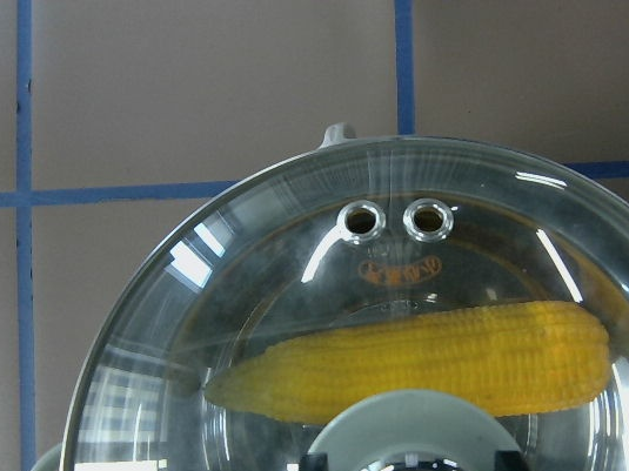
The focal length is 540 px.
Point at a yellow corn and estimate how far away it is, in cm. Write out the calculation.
Pixel: (533, 357)
Edge pixels: (206, 387), (607, 350)
Apparent span = √((607 - 206)² + (387 - 350)²) = 403 px
True span ≈ 16.8 cm
Depth = focal length · true span / apparent span = 540 · 16.8 / 403 = 22.5 cm
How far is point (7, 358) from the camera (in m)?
0.34
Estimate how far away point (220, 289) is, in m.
0.22
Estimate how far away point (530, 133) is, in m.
0.33
